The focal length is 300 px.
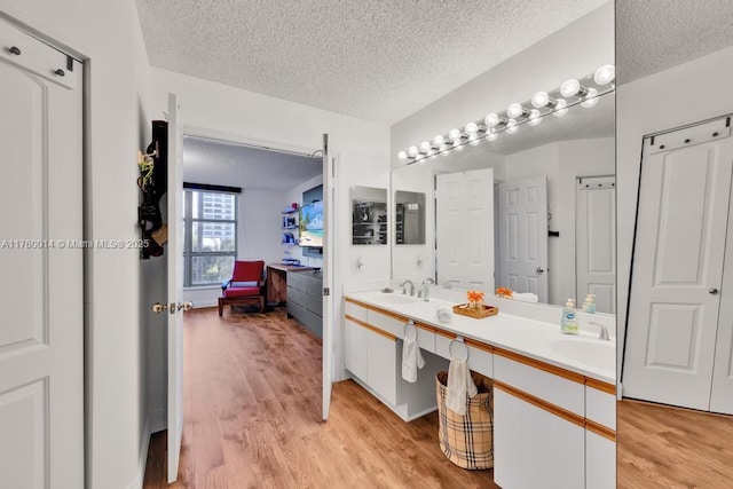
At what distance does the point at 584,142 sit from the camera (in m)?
1.35

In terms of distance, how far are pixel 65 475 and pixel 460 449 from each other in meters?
1.78

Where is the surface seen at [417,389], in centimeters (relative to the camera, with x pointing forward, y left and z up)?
(220, -37, -107)

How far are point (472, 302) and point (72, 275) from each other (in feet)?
6.94

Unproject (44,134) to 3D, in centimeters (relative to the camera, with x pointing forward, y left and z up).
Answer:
(103, 111, 38)

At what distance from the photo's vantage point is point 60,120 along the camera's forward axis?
1074 millimetres

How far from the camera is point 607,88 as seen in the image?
1.54 meters

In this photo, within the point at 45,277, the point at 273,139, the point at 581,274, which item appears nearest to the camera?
the point at 45,277

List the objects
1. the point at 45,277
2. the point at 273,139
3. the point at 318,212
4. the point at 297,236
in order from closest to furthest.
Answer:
the point at 45,277
the point at 273,139
the point at 318,212
the point at 297,236

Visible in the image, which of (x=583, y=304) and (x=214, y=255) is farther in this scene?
(x=214, y=255)

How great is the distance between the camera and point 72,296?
44.1 inches

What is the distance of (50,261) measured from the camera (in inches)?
41.1

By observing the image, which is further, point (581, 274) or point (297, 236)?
point (297, 236)

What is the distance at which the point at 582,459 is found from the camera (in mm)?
1146

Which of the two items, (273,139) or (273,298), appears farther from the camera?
(273,298)

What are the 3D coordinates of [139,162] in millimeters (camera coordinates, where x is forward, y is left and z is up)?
(1645, 1248, 453)

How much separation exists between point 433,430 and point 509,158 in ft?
6.26

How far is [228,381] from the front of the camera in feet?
9.25

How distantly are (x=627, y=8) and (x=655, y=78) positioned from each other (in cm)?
18

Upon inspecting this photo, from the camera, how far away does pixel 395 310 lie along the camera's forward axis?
7.16 feet

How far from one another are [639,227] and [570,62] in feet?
5.84

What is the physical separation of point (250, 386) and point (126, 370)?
1.49m

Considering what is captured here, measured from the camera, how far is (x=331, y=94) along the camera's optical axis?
8.17 ft
